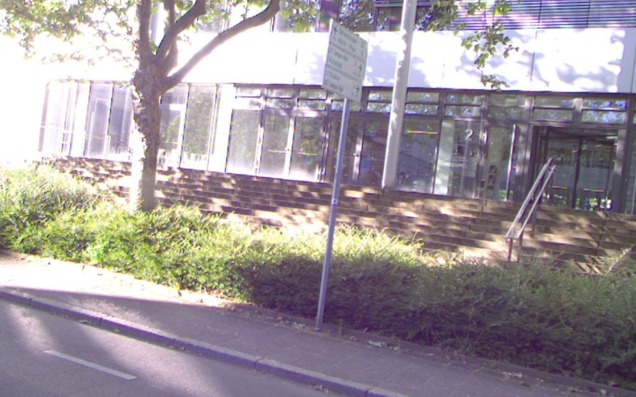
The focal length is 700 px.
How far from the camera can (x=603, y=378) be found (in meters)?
7.61

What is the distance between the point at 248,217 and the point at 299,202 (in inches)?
60.6

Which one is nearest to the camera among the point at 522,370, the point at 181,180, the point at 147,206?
the point at 522,370

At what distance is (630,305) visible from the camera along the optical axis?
7.82 metres

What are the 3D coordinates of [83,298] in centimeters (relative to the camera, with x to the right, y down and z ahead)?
(-301, 124, 868)

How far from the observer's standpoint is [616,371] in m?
7.61

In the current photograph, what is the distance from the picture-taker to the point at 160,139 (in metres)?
11.1

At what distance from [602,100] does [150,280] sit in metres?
19.1

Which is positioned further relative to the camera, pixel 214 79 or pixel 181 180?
pixel 214 79

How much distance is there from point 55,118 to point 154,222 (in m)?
21.3

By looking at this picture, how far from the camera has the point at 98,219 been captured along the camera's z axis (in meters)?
11.3

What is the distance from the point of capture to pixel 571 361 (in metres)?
7.78

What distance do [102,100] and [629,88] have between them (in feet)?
64.9

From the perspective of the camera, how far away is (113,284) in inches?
385

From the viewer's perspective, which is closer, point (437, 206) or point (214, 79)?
point (437, 206)

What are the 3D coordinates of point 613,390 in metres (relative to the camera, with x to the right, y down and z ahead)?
(2.94, 1.87, 7.49)

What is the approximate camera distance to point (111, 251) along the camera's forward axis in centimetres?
1041

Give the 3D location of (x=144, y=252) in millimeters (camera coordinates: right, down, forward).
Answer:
(-2546, 762, 10033)

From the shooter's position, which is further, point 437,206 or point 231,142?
point 231,142

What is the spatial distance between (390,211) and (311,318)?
8.07m

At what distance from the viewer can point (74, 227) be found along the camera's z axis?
35.2 ft

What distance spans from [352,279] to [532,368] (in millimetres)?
2292

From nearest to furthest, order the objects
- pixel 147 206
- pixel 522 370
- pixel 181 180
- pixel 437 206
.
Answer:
1. pixel 522 370
2. pixel 147 206
3. pixel 437 206
4. pixel 181 180
